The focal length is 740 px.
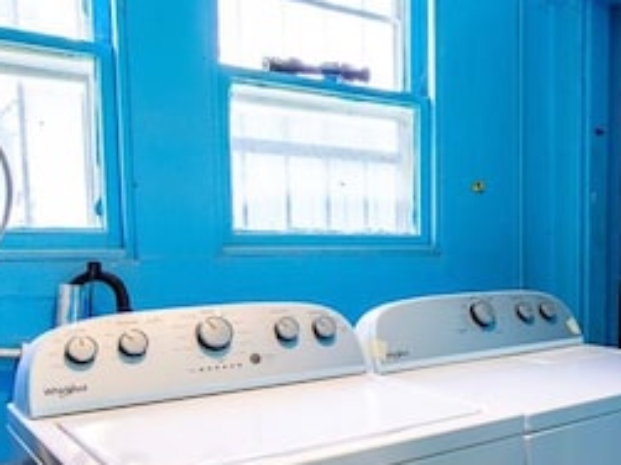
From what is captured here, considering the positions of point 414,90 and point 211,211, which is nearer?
point 211,211

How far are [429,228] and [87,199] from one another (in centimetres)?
96

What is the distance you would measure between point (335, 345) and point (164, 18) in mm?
886

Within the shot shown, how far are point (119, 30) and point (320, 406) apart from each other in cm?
103

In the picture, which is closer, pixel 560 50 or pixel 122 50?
pixel 122 50

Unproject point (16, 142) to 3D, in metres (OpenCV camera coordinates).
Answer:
(-0.62, -0.19, 1.91)

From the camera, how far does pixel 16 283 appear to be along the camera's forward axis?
1.78 m

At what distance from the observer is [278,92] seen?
2.17 meters

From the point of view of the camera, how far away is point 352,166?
228cm

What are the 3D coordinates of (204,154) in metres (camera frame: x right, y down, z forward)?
(-0.24, -0.18, 1.99)

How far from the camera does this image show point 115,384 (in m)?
1.44

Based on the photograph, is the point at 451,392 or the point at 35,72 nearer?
the point at 451,392

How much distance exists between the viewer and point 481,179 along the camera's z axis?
7.91 ft

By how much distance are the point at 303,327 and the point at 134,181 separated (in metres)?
0.56

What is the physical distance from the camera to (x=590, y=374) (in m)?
1.58

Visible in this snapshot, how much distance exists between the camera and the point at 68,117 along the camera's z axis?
6.43ft

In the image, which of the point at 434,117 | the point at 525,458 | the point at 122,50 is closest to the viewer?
the point at 525,458

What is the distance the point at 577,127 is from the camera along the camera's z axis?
2498mm

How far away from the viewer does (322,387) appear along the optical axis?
1563 mm

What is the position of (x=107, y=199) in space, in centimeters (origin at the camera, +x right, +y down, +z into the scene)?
(-45, -7, 193)

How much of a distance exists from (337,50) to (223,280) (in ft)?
2.58

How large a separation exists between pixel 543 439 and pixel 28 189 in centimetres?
130

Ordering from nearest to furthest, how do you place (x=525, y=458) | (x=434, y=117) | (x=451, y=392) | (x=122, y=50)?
(x=525, y=458)
(x=451, y=392)
(x=122, y=50)
(x=434, y=117)
